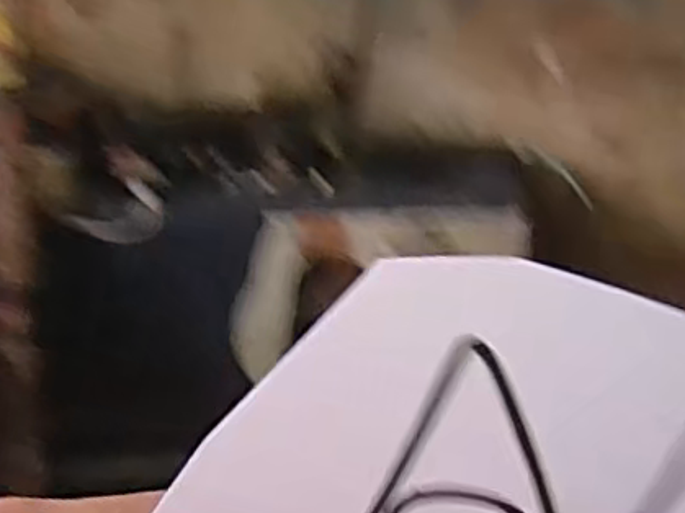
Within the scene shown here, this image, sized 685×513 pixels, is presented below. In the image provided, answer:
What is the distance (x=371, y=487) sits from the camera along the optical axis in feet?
0.391

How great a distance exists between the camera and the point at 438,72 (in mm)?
1166

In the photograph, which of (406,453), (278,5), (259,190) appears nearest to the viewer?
(406,453)

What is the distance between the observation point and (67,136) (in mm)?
995

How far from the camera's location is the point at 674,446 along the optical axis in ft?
0.372

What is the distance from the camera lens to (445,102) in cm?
118.1

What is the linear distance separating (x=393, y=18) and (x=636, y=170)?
36.5 cm

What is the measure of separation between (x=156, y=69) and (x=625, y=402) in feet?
3.616

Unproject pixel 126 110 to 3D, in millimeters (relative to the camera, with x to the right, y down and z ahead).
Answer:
(-228, -155, 1049)

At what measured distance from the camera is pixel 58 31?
114.5 centimetres

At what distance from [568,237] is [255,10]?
441mm

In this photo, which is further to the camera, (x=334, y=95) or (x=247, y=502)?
(x=334, y=95)

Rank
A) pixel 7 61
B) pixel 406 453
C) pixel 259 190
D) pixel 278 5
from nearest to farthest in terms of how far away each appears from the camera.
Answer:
pixel 406 453, pixel 7 61, pixel 259 190, pixel 278 5

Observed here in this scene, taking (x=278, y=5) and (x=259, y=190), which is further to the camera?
(x=278, y=5)

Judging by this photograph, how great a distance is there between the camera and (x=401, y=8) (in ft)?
3.709

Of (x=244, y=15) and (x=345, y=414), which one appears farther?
(x=244, y=15)

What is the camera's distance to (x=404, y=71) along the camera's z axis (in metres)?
1.159

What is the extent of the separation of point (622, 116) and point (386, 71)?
0.304m

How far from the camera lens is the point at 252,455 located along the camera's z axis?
0.121 metres

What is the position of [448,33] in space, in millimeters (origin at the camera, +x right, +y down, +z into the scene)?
(126, -264, 1149)

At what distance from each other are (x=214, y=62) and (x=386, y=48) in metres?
0.201

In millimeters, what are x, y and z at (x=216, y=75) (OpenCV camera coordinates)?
(-147, -212, 1156)

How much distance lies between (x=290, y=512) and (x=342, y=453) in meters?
0.011
